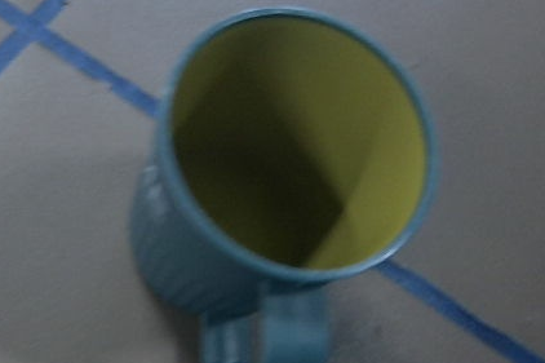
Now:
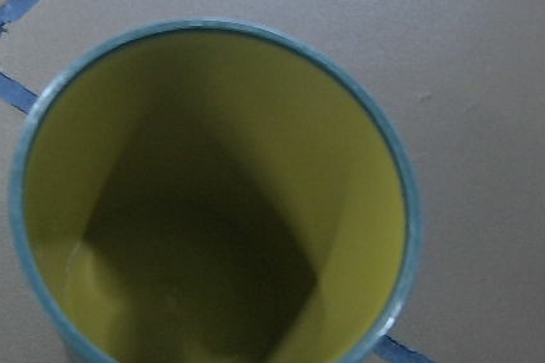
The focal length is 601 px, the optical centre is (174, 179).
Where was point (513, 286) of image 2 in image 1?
[480, 219]
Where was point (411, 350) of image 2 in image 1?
[403, 268]
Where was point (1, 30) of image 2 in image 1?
[63, 3]
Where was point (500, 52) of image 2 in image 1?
[474, 28]
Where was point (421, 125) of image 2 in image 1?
hidden
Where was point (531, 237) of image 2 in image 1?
[495, 181]
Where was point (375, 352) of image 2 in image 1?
[375, 270]
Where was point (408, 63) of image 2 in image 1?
[400, 37]
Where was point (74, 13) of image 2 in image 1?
out of view
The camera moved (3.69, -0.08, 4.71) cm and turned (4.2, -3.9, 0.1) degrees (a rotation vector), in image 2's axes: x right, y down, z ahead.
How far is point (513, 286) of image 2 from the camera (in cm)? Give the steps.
In image 1: (480, 219)
Lens distortion: small
Corrected for the turn = (480, 219) rotated by (-4.2, 3.9, -0.1) degrees = (536, 265)
Disparity in x = 536 - 513 = 23 px
Pixels from centre = 536 - 174 = 362 px
Depth = (focal length * move right - pixels from centre * move ahead) / disparity = (601 * 3.69 - 362 * 4.71) / 23 = (2217.69 - 1705.02) / 23 = 512.67 / 23 = 22.3 cm
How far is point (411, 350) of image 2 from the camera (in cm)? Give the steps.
In image 1: (403, 268)
Lens distortion: small
Corrected for the turn = (403, 268) rotated by (-4.2, 3.9, -0.1) degrees = (455, 316)
Disparity in x = 455 - 411 = 44 px
Pixels from centre = 455 - 174 = 281 px
Depth = (focal length * move right - pixels from centre * move ahead) / disparity = (601 * 3.69 - 281 * 4.71) / 44 = (2217.69 - 1323.51) / 44 = 894.18 / 44 = 20.3 cm
